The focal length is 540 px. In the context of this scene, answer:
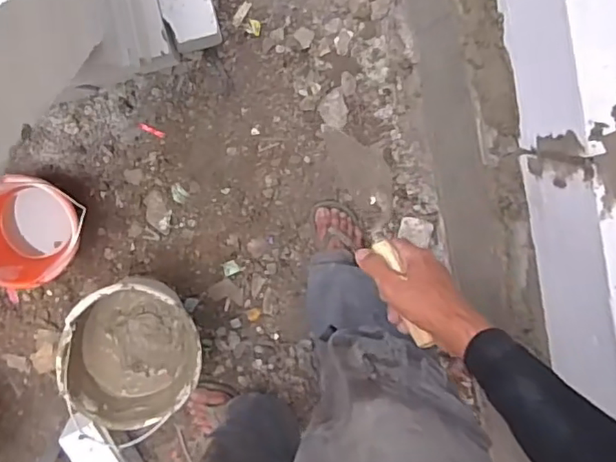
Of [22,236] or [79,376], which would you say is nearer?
[79,376]

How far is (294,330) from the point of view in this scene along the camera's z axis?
49.55 inches

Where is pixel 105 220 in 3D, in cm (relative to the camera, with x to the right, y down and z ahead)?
(-44.3, -2.1, 114.0)

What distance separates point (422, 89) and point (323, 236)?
14.27 inches

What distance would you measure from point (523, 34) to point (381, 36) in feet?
1.319

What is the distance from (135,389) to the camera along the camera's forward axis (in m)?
1.109

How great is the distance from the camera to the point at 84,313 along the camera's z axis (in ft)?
3.319

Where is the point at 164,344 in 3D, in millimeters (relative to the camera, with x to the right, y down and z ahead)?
(-295, 227, 1105)

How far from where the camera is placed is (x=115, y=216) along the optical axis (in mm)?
1140

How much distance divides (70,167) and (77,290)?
0.911ft

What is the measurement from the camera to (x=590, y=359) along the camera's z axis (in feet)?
2.664

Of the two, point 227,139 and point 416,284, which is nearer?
point 416,284

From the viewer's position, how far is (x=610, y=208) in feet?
2.332

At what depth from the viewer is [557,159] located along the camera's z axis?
2.535 feet

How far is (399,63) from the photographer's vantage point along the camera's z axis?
3.696ft

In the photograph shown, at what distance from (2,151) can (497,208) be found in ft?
2.483

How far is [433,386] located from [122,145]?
0.740m

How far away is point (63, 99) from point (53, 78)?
2.365ft

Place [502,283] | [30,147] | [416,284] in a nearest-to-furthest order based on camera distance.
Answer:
[416,284]
[502,283]
[30,147]

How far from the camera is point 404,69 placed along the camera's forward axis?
1.133 m

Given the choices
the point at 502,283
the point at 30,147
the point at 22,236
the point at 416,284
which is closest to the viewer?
the point at 416,284

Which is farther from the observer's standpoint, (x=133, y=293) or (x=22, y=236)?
(x=22, y=236)

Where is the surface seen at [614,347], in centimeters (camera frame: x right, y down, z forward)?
(35.4, 13.0, 75.7)
